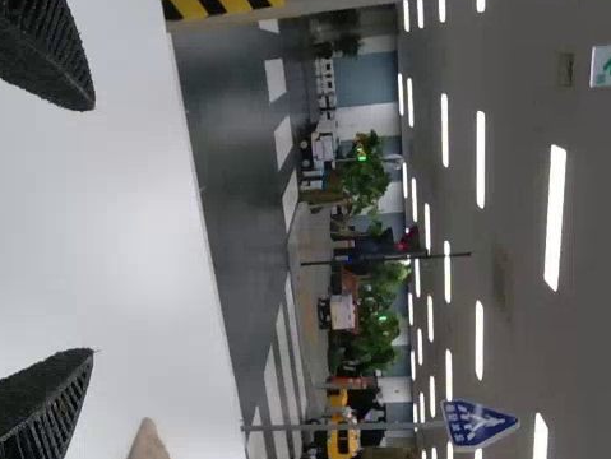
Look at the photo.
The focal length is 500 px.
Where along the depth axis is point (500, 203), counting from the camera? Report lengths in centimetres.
567.6 cm
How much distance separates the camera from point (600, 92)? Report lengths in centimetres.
337.2 cm
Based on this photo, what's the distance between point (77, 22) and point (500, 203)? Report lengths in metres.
5.781 m
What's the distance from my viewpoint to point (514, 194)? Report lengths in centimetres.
518.3 cm
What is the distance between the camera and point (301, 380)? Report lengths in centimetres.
719.6 cm
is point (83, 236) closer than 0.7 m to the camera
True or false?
True
